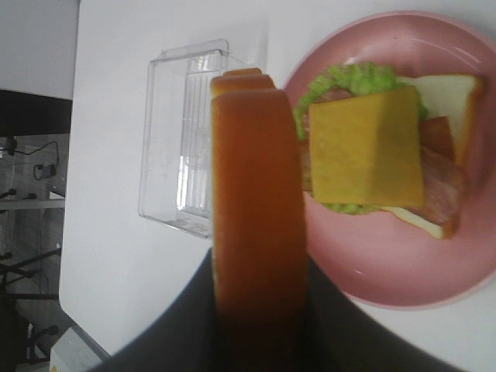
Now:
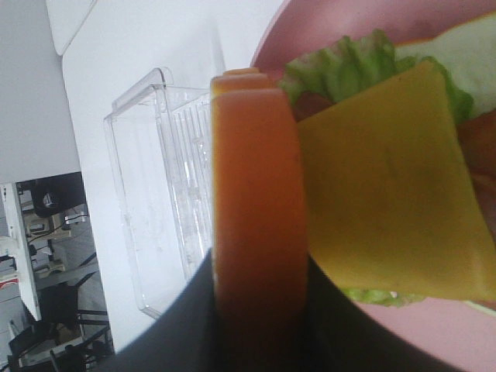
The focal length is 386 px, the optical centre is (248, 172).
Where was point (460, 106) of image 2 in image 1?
[421, 113]
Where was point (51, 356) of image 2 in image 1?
out of view
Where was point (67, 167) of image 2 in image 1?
[61, 93]
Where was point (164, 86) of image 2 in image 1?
[227, 53]
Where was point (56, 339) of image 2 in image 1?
out of view
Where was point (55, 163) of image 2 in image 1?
[52, 86]
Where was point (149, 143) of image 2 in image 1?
[173, 92]
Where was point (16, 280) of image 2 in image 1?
out of view
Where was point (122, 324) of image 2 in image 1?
[82, 241]
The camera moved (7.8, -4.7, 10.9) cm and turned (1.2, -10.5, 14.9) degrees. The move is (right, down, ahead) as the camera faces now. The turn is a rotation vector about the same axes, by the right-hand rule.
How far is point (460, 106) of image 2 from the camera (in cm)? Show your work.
Match in image 1: (421, 113)
Lens distortion: small
With the camera's turn undone = (421, 113) rotated by (-1.2, 10.5, -14.9) degrees = (490, 59)
Disparity in y = 59 - 106 = -47 px
Pixels from centre = 59 - 172 = -113 px
Depth = (focal length * move down - pixels from centre * move ahead) / disparity = (386 * (-4.7) - (-113) * 10.9) / (-47) = (-1814.2 - (-1231.7)) / (-47) = -582.5 / (-47) = 12.4 cm
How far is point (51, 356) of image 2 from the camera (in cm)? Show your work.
Match in image 1: out of view, so can't triangulate
Estimated depth ~ 184.6 cm
